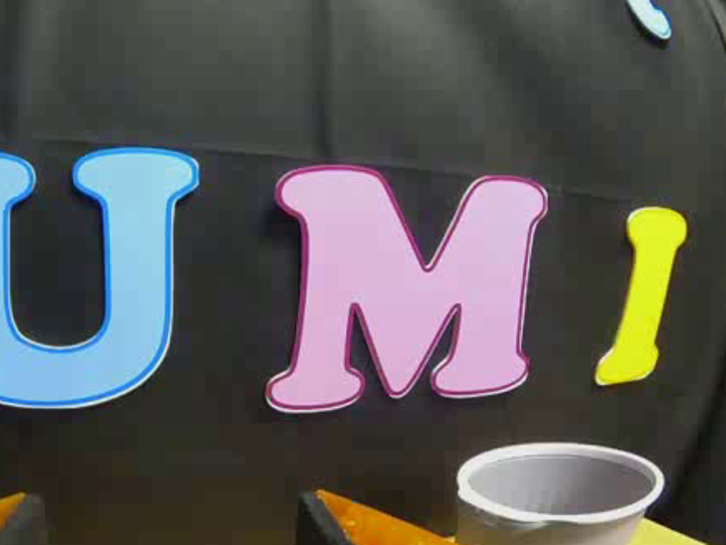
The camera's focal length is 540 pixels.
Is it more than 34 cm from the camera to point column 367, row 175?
Yes
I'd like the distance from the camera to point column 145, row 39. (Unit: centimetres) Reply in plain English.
Point column 145, row 39 sits 45.2 cm from the camera.
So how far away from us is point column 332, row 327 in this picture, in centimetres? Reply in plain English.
The estimated depth of point column 332, row 327 from the camera is 54.8 cm.
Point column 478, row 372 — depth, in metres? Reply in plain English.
The distance between the lens and point column 478, row 372 is 0.624 m.
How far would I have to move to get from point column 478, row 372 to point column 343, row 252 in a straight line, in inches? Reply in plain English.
The distance separating point column 478, row 372 and point column 343, row 252 is roughly 9.4 in.
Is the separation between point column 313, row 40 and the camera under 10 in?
No
